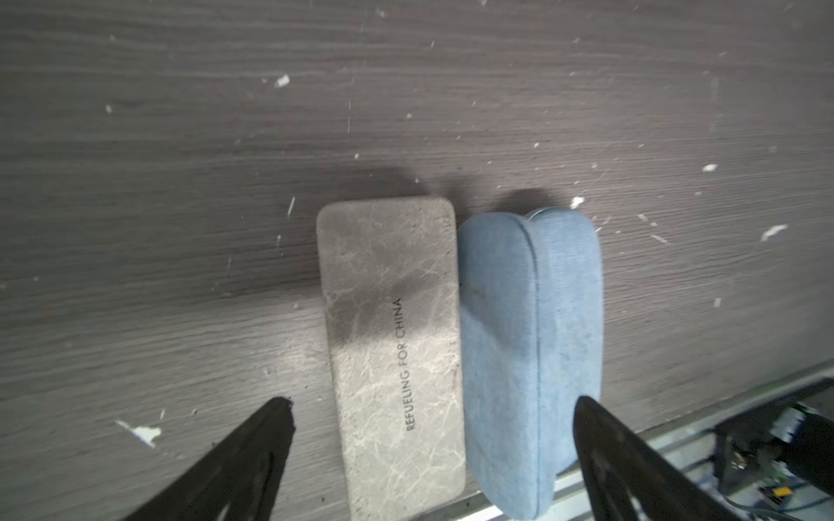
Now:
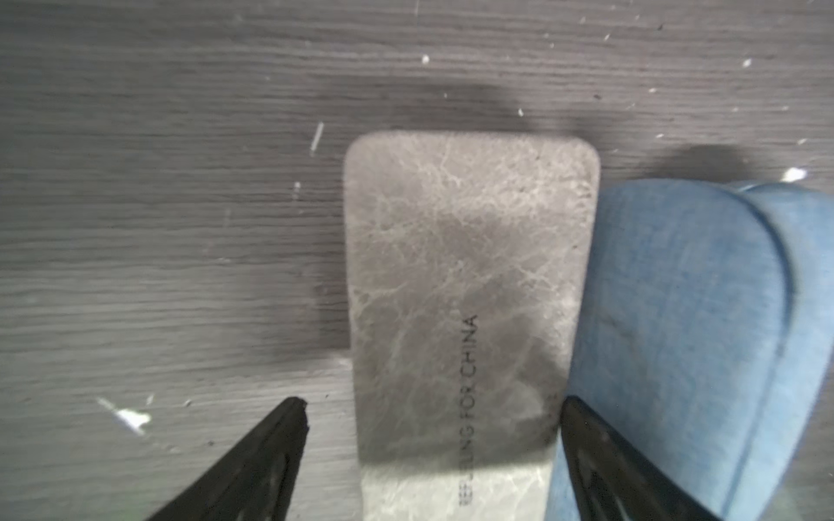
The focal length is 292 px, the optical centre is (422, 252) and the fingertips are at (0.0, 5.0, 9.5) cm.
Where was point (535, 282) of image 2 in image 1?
[430, 274]
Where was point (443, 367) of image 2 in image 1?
[384, 333]
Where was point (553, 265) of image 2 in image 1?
[438, 263]
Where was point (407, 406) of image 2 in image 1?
[365, 362]
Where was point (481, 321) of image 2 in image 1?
[403, 301]
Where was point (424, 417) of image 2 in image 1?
[377, 368]
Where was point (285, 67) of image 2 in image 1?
[268, 166]
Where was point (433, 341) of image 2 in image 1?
[377, 317]
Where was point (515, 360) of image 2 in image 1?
[427, 323]
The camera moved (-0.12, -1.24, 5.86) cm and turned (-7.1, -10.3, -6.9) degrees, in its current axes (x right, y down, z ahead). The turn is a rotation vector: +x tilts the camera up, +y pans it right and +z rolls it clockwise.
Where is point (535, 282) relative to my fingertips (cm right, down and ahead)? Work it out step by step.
In image 1: (430, 274)
Lens distortion: small
With the camera's turn undone = (430, 274) rotated by (7.1, 10.3, 6.9) degrees = (483, 242)
Disparity in x = 483 - 535 = -52 px
Pixels from centre = 483 - 422 = 61 px
Depth = (focal length * move right - pixels from centre * move ahead) / disparity = (292 * (-0.12) - 61 * 5.86) / (-52) = (-35.04 - 357.46) / (-52) = -392.5 / (-52) = 7.5 cm
Right of the camera = (x - centre x) * depth / focal length = (535 - 422) * 7.5 / 292 = 2.9 cm
Down from the camera = (y - centre y) * depth / focal length = (282 - 252) * 7.5 / 292 = 0.8 cm
From the fingertips = (right, down, depth) - fingertips = (2.9, 0.8, 7.5) - (0.0, 5.0, 9.5) = (2.9, -4.2, -2.0) cm
Is that point where the fingertips would close? no
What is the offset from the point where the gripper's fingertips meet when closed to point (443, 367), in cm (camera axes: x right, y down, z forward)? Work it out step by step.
In image 1: (384, 333)
Lens distortion: small
With the camera's turn undone = (384, 333) rotated by (7.1, 10.3, 6.9) degrees = (430, 293)
Disparity in y = 293 - 367 = -74 px
Pixels from centre = 293 - 252 = 41 px
Depth = (focal length * move down - pixels from centre * move ahead) / disparity = (292 * (-1.24) - 41 * 5.86) / (-74) = (-362.08 - 240.26) / (-74) = -602.34 / (-74) = 8.1 cm
Right of the camera ≈ 0.6 cm
Down from the camera ≈ 3.0 cm
From the fingertips = (right, down, depth) - fingertips = (0.6, 3.0, 8.1) - (0.0, 5.0, 9.5) = (0.6, -2.0, -1.4) cm
Is that point where the fingertips would close? no
